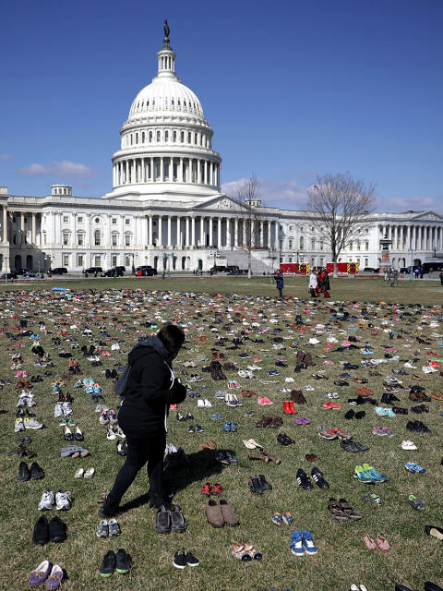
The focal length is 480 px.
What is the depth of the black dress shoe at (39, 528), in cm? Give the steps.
Edge pixels: (41, 515), (41, 545)
Physical size across the line of sight ≈ 31.4 cm
Size in the image = 545 - 515 = 30 px
Distance = focal length · physical size / size in the image = 480 · 31.4 / 30 = 502.4 cm
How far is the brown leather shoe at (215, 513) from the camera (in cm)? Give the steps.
Edge pixels: (210, 499), (217, 527)
Physical size across the line of sight ≈ 32.3 cm
Size in the image = √((217 - 210)² + (527 - 499)²) = 29 px
Distance = focal length · physical size / size in the image = 480 · 32.3 / 29 = 534.6 cm
